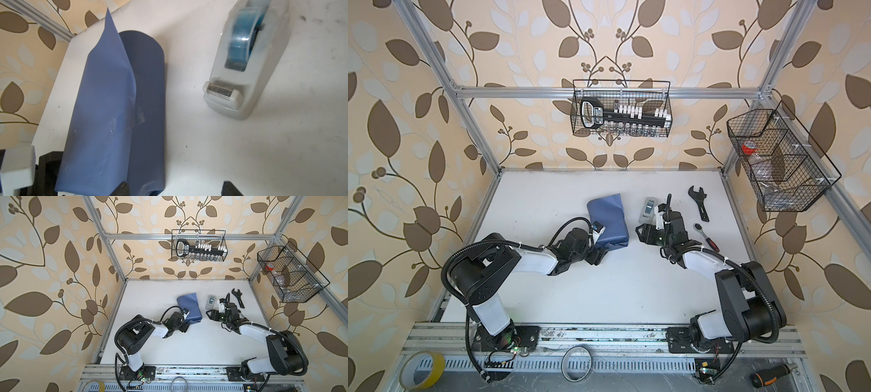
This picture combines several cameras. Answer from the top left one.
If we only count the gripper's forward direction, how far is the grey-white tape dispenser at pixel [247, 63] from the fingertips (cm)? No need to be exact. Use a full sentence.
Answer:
Looking down the gripper's axis, the fingertips are behind the grey-white tape dispenser at pixel [247, 63] by 8 centimeters.
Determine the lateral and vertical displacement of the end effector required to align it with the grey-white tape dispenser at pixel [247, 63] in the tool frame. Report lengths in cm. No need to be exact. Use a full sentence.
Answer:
Aligning the claw with the grey-white tape dispenser at pixel [247, 63] in the end effector's frame takes 7 centimeters right and 7 centimeters up.
